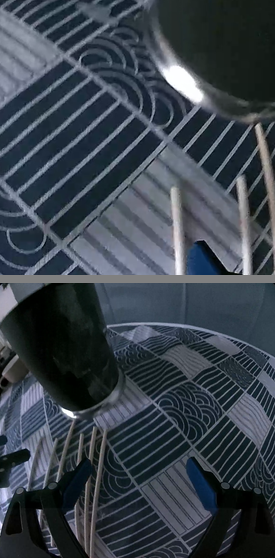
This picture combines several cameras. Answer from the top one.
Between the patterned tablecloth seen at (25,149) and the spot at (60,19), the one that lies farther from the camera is the spot at (60,19).
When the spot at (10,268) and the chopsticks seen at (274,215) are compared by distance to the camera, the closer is the spot at (10,268).
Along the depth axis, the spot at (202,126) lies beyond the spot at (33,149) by 3 centimeters.
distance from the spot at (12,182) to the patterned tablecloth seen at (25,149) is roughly 2 centimeters
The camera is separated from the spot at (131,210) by 14 centimeters.
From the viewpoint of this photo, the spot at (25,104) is 15 centimeters away.
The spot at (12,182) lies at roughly 13 centimeters from the camera.
